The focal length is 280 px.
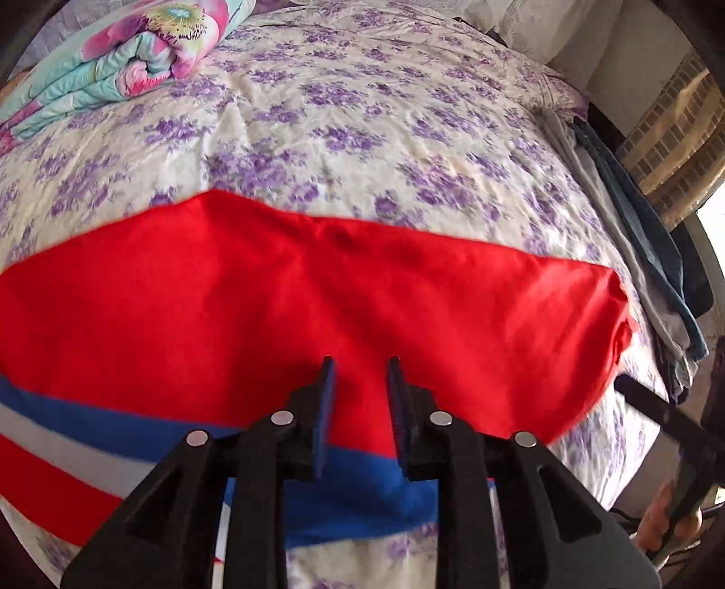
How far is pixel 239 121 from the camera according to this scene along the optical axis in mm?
198

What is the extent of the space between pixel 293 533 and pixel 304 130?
0.926 feet

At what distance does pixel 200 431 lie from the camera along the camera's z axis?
0.218 ft

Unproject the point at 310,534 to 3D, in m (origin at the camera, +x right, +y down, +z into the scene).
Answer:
(-0.023, 0.107, 0.091)

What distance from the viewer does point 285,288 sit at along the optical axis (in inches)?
5.63

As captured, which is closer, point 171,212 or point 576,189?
point 171,212

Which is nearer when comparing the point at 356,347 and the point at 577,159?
the point at 356,347

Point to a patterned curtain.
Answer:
(671, 136)

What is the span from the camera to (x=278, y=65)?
26.7 centimetres

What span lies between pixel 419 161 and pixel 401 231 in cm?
10.3

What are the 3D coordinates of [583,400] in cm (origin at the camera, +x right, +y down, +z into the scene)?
(18.1, 8.3, 16.0)

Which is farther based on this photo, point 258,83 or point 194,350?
point 258,83

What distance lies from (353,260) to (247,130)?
15.8cm

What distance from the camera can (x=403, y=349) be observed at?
14.7 cm

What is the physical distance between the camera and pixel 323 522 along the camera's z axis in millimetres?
95

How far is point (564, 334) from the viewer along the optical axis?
0.597 ft

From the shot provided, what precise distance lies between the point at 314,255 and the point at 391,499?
0.440ft

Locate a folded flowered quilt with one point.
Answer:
[127,59]

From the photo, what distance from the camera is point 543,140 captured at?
417mm
